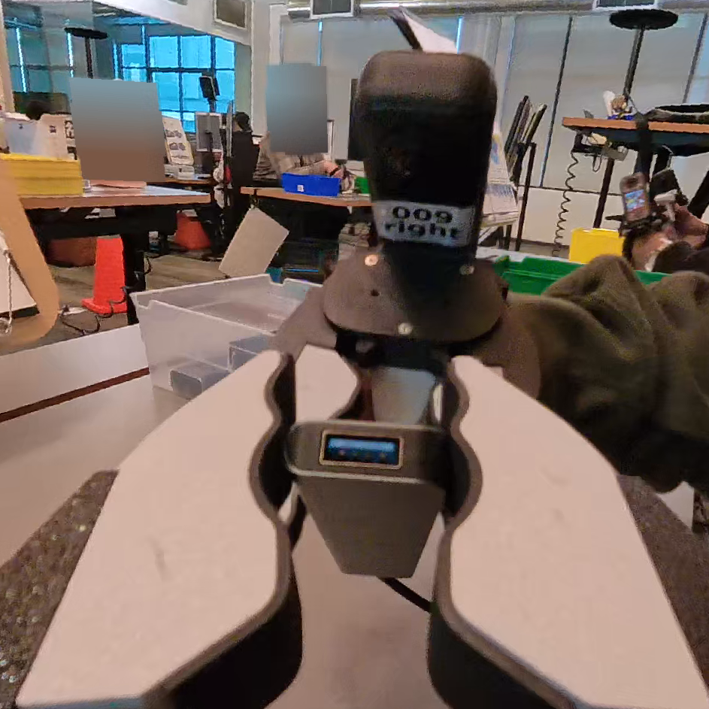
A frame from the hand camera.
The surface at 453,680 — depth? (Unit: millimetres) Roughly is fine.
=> 70
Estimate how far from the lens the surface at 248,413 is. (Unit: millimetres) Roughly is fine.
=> 106
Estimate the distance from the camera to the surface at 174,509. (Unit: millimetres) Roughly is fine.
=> 84
